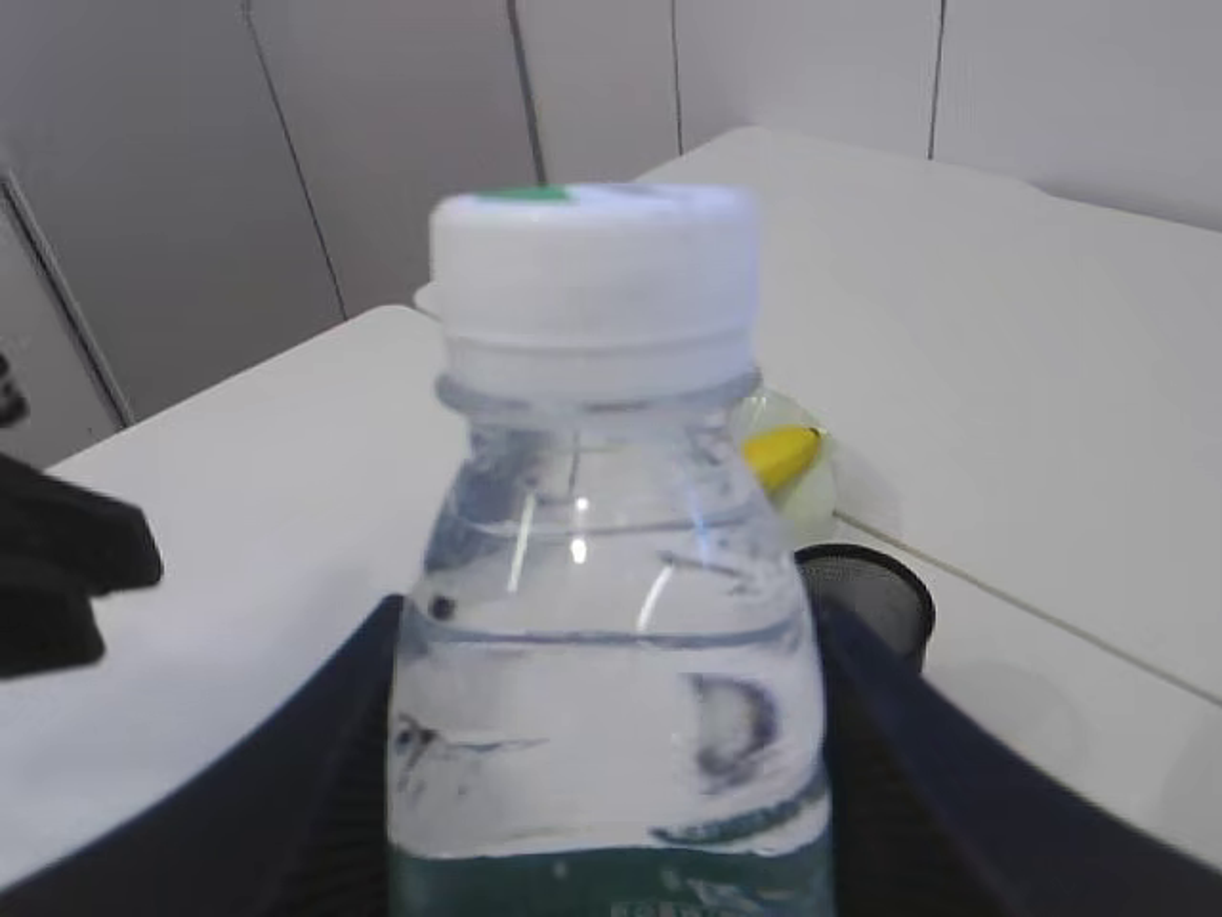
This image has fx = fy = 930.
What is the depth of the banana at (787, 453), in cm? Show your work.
Actual span ~ 3.7 cm
Edges: (772, 430), (800, 473)
Span in pixels = sqrt((800 - 772)**2 + (473 - 430)**2) = 51 px
Distance = focal length * actual span / span in pixels = 930 * 3.7 / 51 = 67.5 cm
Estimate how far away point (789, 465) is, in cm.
65.6
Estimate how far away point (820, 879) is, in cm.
9.1
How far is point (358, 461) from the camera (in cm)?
78.3
